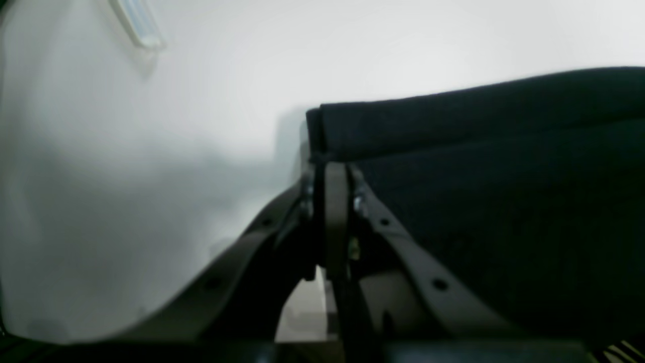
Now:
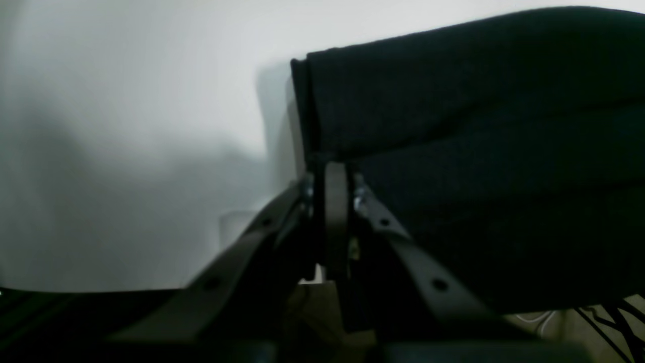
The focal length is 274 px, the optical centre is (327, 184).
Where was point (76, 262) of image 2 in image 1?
[80, 311]
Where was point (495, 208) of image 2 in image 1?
[479, 273]
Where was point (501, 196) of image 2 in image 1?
[484, 262]
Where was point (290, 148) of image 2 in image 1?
hidden
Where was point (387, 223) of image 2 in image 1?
on the gripper
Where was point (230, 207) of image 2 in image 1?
hidden
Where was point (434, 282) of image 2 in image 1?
on the gripper
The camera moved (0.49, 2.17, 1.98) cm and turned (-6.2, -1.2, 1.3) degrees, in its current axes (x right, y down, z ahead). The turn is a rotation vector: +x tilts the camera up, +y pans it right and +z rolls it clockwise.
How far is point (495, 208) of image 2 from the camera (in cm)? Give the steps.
In image 1: (479, 273)
Lens distortion: small
Without the rotation = (479, 273) rotated by (6.2, 1.2, -1.3) degrees = (484, 239)
Shift in y = 239 - 208 = 31 px
Pixels from centre = 239 - 184 = 55 px
Depth = (focal length * move down - pixels from centre * move ahead) / shift = (274 * 2.17 - 55 * 1.98) / 31 = (594.58 - 108.9) / 31 = 485.68 / 31 = 15.7 cm
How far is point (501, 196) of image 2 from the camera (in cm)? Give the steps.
In image 1: (484, 262)
Lens distortion: small
Without the rotation = (484, 262) rotated by (6.2, 1.2, -1.3) degrees = (489, 228)
Shift in y = 228 - 196 = 32 px
Pixels from centre = 228 - 184 = 44 px
Depth = (focal length * move down - pixels from centre * move ahead) / shift = (274 * 2.17 - 44 * 1.98) / 32 = (594.58 - 87.12) / 32 = 507.46 / 32 = 15.9 cm
